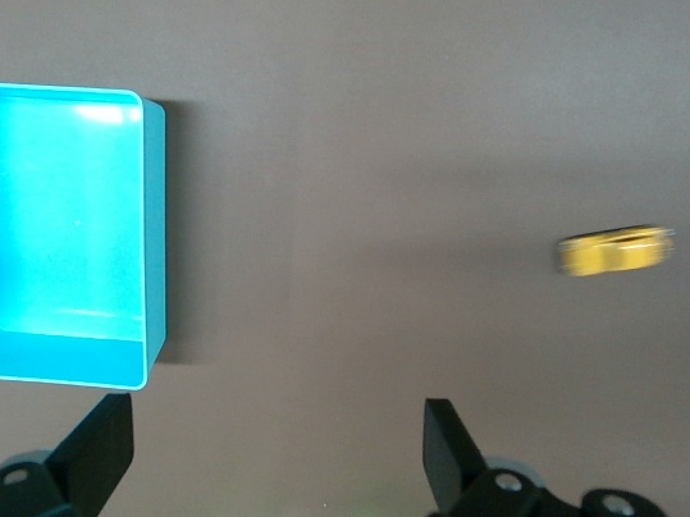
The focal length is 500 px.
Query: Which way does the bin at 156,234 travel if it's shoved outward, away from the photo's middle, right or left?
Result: left
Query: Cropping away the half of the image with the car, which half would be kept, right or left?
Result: left
